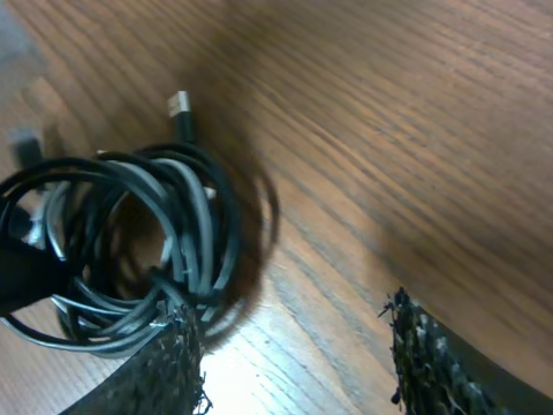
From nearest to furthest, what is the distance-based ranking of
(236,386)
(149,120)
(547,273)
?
(547,273) → (236,386) → (149,120)

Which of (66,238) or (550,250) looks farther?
(66,238)

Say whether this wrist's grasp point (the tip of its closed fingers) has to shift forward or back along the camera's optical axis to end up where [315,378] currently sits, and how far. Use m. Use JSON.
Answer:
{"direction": "forward", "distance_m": 0.071}

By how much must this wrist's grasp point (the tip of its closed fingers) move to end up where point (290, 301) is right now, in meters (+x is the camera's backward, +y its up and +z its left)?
(-0.080, -0.009, -0.005)

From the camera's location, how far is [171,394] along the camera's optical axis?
3.23 inches

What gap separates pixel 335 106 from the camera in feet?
0.613

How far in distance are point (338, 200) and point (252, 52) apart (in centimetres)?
9.6

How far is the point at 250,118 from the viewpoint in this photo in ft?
0.652

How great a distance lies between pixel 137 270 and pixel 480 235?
0.167m

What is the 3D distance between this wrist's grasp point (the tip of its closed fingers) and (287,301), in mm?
81

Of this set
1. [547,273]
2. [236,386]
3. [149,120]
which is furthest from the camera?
[149,120]

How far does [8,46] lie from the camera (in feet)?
0.350

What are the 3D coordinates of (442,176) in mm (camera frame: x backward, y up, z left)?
(-167, 14, -75)

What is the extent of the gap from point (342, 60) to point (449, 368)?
163mm

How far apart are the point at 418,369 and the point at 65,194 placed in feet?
0.606

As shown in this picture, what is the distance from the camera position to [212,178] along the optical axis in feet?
0.601

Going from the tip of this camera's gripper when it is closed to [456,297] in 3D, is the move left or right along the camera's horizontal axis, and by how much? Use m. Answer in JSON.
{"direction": "right", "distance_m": 0.074}

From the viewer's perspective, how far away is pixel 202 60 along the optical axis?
21.4 cm

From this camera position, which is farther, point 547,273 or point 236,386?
point 236,386

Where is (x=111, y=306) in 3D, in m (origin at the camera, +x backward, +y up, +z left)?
(-0.174, -0.046, 0.076)

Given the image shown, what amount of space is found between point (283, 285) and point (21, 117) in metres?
0.206

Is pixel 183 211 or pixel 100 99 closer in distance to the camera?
pixel 183 211

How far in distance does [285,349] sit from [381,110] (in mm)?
122

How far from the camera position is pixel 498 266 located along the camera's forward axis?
15.4 centimetres

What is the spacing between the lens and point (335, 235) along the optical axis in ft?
0.574

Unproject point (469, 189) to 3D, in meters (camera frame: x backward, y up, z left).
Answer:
(-0.163, 0.008, -0.085)

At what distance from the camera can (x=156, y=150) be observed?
19.3cm
